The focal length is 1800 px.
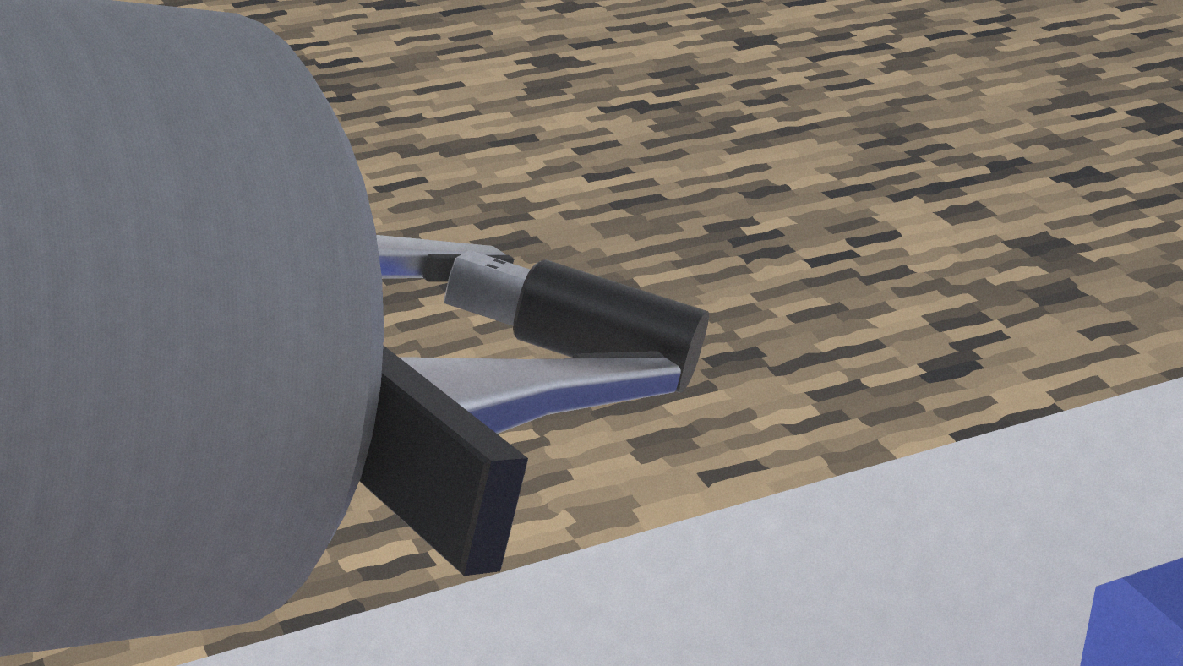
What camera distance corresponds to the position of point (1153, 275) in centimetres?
265.0

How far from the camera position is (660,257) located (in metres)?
2.680

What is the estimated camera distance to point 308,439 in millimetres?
202

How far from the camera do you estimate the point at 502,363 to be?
0.238 meters

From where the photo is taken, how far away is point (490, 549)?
0.659ft

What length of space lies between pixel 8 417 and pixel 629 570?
482 mm

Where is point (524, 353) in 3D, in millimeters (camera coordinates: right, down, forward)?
(-91, 28, 2438)

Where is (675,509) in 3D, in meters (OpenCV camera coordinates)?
(0.100, 0.209, 2.138)

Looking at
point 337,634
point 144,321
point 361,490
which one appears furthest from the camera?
point 361,490

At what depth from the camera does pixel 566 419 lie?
2.300m

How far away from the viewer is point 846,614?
63.0 centimetres

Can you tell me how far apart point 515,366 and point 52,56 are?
74 mm

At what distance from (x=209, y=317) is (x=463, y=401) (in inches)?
1.55

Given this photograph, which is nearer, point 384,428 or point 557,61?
point 384,428

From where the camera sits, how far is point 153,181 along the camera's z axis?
0.627 feet

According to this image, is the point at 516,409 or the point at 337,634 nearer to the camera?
the point at 516,409

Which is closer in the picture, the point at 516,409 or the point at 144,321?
the point at 144,321

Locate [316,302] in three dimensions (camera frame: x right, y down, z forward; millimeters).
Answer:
(-31, -3, 200)

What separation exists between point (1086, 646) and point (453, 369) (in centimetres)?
26.1

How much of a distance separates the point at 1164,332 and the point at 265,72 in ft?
8.027

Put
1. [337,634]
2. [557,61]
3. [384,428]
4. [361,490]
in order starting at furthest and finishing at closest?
[557,61], [361,490], [337,634], [384,428]

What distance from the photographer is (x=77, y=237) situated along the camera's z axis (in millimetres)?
184

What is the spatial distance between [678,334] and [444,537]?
0.073 metres
